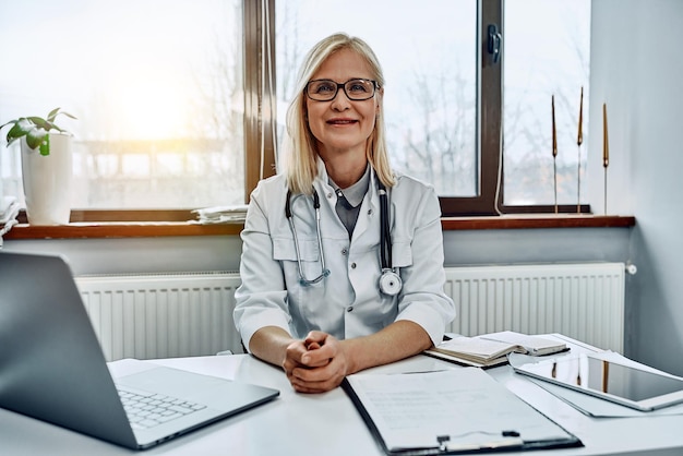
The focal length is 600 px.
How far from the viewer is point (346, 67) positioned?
1.51 m

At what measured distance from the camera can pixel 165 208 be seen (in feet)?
6.97

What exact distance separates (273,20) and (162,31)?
0.40m

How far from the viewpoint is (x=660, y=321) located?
2145 mm

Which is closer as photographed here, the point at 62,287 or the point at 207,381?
the point at 62,287

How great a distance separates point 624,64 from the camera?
226 centimetres

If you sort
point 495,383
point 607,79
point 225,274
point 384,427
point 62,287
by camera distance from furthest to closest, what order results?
point 607,79, point 225,274, point 495,383, point 384,427, point 62,287

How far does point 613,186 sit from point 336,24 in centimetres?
125

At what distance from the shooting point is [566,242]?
2246mm

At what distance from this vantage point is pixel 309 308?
1.45 meters

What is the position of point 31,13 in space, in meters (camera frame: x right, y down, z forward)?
(-1.06, -0.73, 2.02)

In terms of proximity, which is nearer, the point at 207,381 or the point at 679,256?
the point at 207,381

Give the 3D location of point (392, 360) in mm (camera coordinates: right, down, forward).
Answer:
(98, 257, 1154)

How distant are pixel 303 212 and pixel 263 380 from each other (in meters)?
0.55

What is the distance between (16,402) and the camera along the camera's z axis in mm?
840

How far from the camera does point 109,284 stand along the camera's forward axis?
1.81 metres

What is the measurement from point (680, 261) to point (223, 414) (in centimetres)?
180

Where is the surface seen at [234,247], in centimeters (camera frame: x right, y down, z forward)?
(-36, 6, 199)

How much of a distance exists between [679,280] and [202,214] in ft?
5.36

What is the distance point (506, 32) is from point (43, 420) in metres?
2.19

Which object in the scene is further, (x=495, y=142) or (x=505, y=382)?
(x=495, y=142)

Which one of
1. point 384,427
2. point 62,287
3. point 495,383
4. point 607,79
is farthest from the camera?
point 607,79

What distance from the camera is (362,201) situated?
1.51 meters
